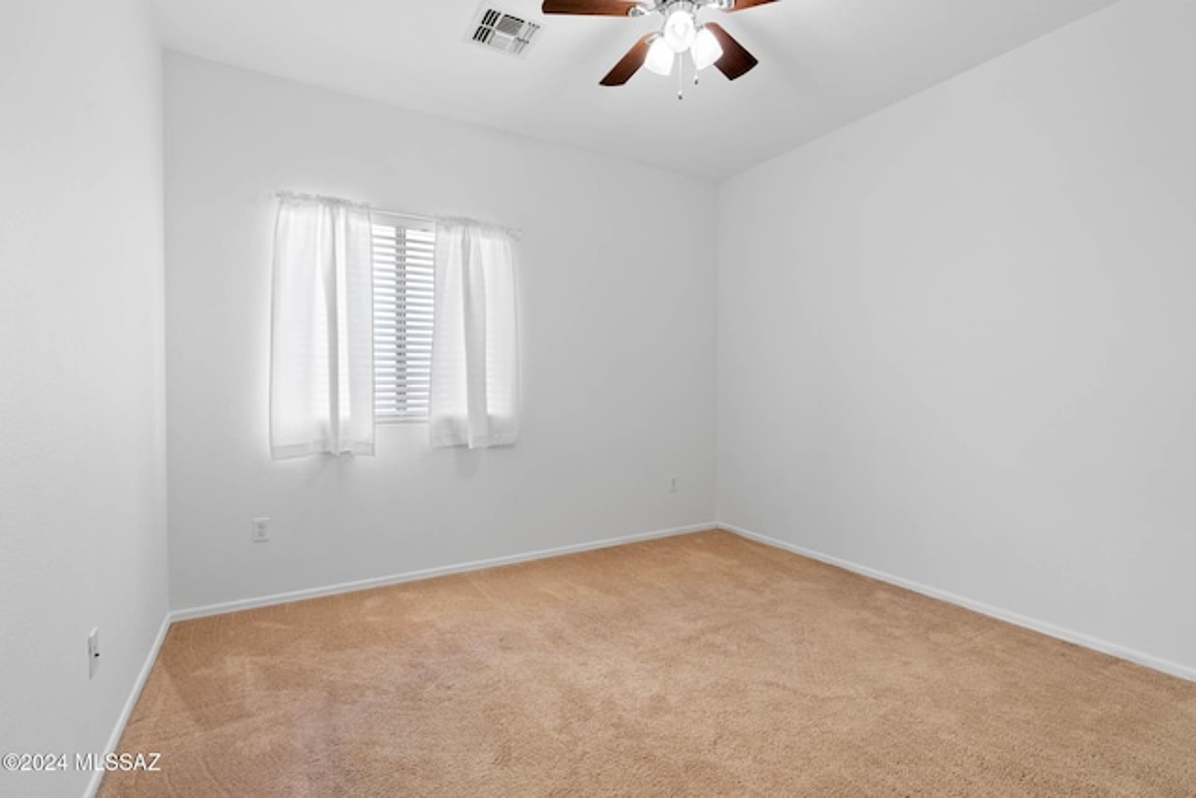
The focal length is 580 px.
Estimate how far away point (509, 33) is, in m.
2.793
